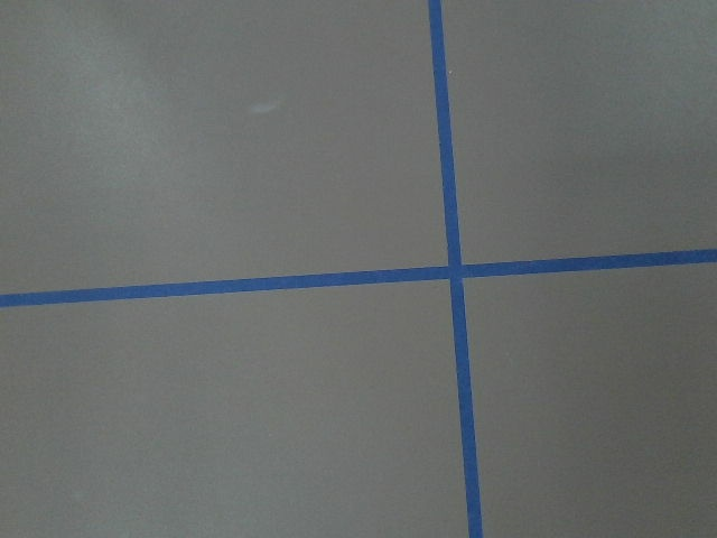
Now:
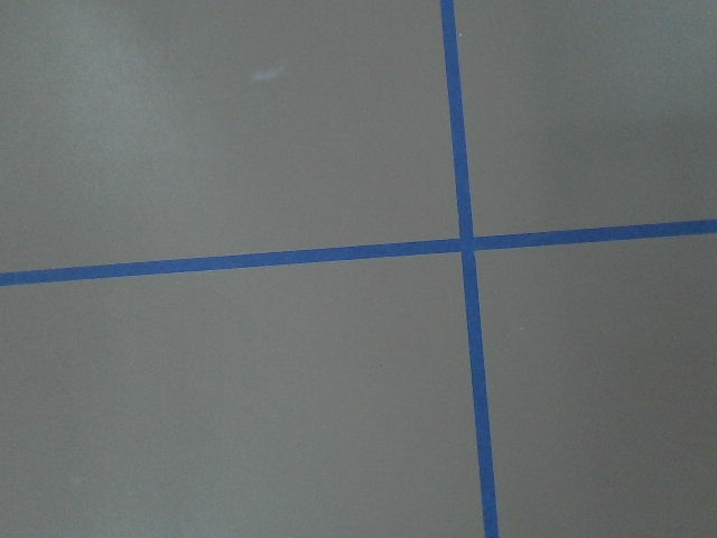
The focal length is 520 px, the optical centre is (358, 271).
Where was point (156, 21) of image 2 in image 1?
[159, 55]
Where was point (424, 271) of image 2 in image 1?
[413, 298]
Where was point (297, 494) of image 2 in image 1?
[290, 512]
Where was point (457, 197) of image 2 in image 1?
[446, 227]
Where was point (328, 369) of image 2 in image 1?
[321, 391]
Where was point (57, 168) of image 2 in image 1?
[63, 195]
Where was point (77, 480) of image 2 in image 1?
[78, 496]
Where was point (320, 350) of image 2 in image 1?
[314, 372]
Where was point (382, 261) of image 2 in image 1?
[374, 287]
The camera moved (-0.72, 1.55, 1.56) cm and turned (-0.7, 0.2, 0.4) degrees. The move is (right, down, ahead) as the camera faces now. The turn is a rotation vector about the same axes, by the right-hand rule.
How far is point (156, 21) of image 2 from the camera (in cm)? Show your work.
In image 1: (159, 55)
Lens distortion: small
Corrected for the turn = (159, 55) rotated by (0.7, -0.2, -0.4) degrees = (154, 49)
Disparity in y = 49 - 21 = 28 px
Pixels from centre = 49 - 271 = -222 px
Depth = (focal length * move down - pixels from centre * move ahead) / disparity = (520 * 1.55 - (-222) * 1.56) / 28 = (806 - (-346.32)) / 28 = 1152.32 / 28 = 41.2 cm
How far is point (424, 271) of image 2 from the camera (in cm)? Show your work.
In image 1: (413, 298)
Lens distortion: small
Corrected for the turn = (413, 298) rotated by (0.7, -0.2, -0.4) degrees = (411, 291)
Disparity in y = 291 - 271 = 20 px
Pixels from centre = 291 - 271 = 20 px
Depth = (focal length * move down - pixels from centre * move ahead) / disparity = (520 * 1.55 - 20 * 1.56) / 20 = (806 - 31.2) / 20 = 774.8 / 20 = 38.7 cm
